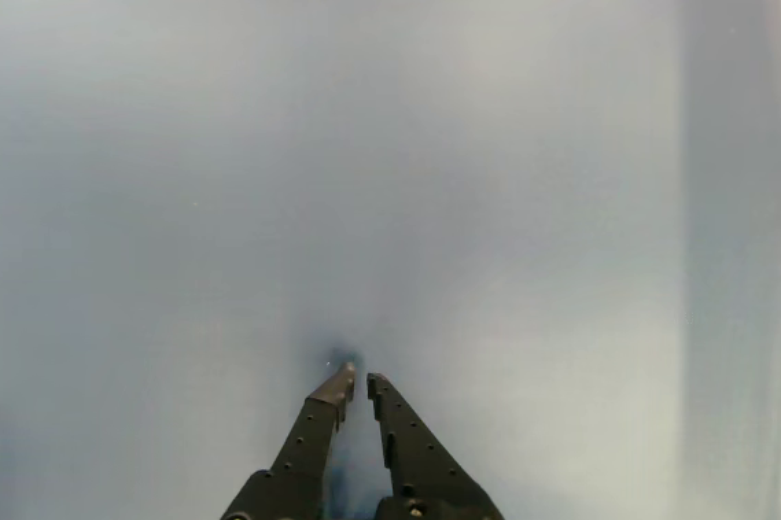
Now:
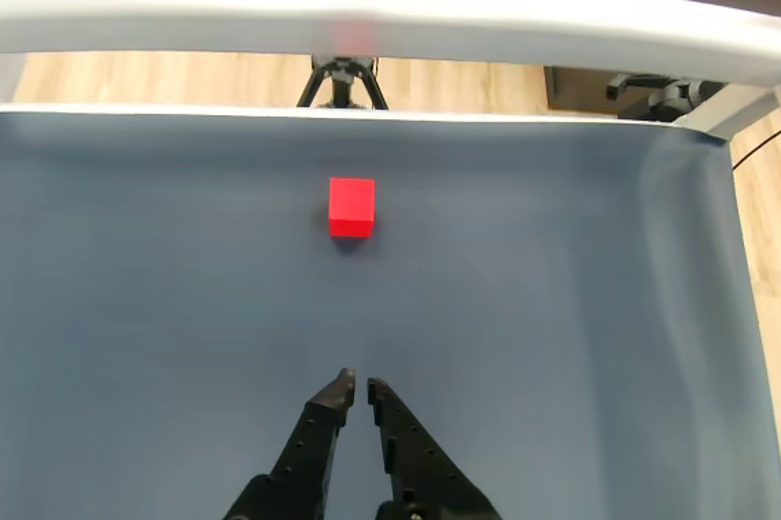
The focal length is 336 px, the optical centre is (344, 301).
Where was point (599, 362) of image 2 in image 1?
[701, 103]
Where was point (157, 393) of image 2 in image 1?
[37, 167]
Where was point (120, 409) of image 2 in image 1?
out of view
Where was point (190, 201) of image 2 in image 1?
out of view
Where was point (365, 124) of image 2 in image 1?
out of view
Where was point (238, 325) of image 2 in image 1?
[146, 56]
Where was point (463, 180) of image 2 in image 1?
out of view
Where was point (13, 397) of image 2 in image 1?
out of view
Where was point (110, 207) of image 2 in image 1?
out of view
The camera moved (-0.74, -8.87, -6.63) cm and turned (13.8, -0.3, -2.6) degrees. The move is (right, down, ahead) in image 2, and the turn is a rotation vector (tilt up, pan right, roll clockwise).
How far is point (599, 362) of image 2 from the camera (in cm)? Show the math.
Match in image 1: (701, 103)
Lens distortion: too large to triangulate
Estimated depth ≈ 23.6 cm
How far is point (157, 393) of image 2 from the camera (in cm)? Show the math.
Match in image 1: (37, 167)
Lens distortion: small
Corrected for the turn = (37, 167) rotated by (-13.8, 0.3, 2.6) degrees = (65, 242)
Parallax in y = 242 - 393 = -151 px
Pixels from centre = 242 - 301 = -59 px
Depth = (focal length · move down - pixels from centre · move ahead) / parallax = (336 · (-8.87) - (-59) · (-6.63)) / (-151) = (-2980.32 - 391.17) / (-151) = -3371.49 / (-151) = 22.3 cm
